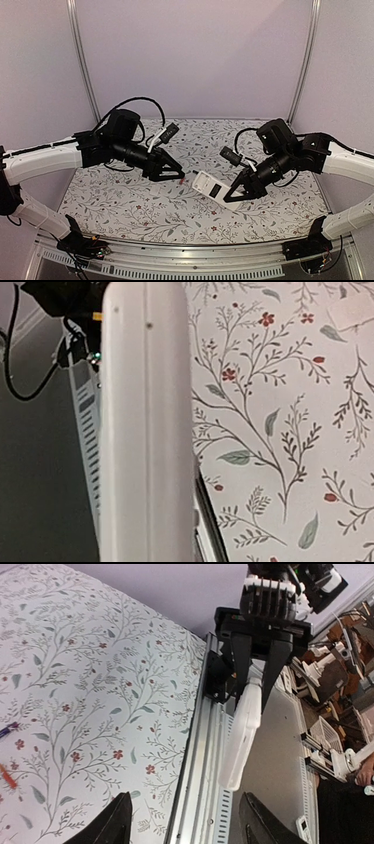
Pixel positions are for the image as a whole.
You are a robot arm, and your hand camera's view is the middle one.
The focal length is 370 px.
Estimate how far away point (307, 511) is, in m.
0.281
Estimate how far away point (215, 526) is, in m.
0.328
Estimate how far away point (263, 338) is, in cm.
35.3
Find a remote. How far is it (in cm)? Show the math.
Pixel: (143, 491)
Opposite edges: (99, 505), (194, 505)
Size in the image = 194 - 99 = 95 px
True size ≈ 1.6 cm
Depth = focal length × true size / size in the image = 370 × 1.6 / 95 = 6.2 cm
